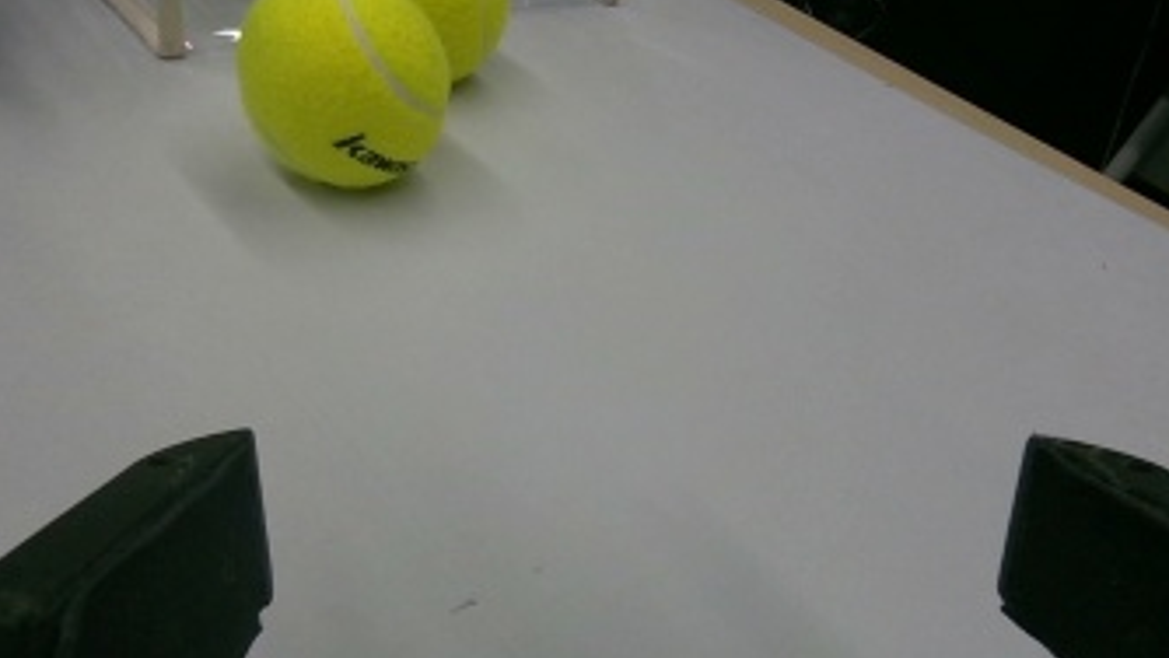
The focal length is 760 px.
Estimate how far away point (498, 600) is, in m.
0.174
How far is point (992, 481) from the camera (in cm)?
22.9
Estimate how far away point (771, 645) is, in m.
0.179
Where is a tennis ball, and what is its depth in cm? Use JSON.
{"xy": [341, 57], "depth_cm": 21.9}
